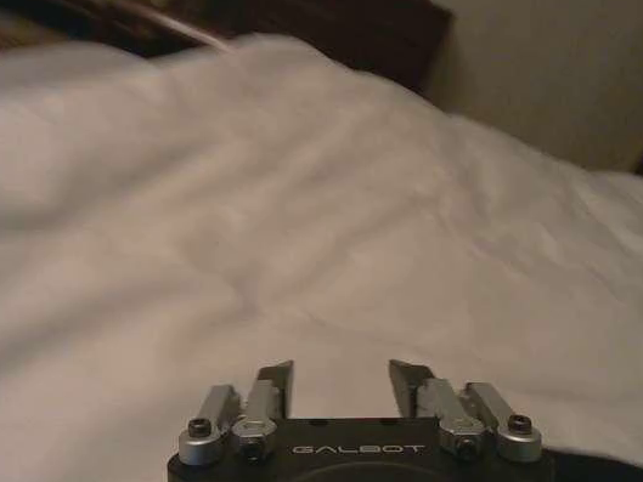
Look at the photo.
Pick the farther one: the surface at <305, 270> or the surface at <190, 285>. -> The surface at <305, 270> is further away.
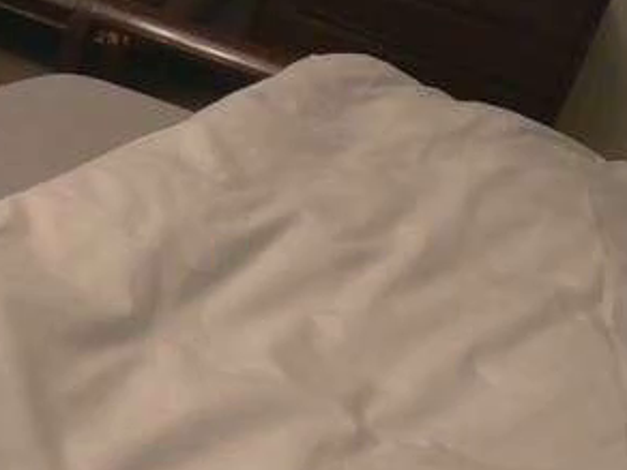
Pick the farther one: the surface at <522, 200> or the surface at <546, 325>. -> The surface at <522, 200> is further away.
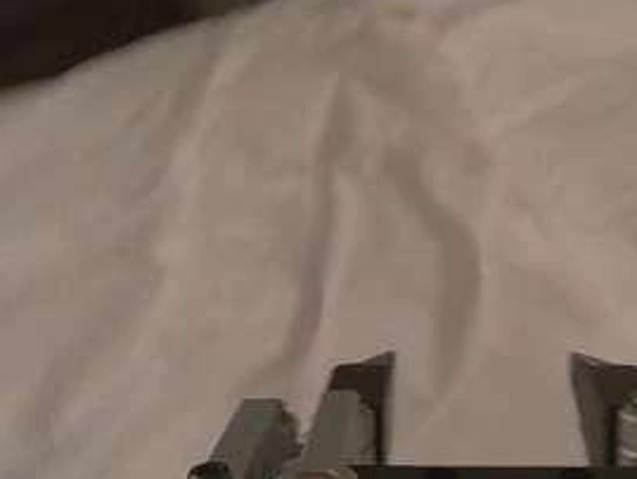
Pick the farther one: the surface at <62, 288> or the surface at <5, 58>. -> The surface at <5, 58> is further away.
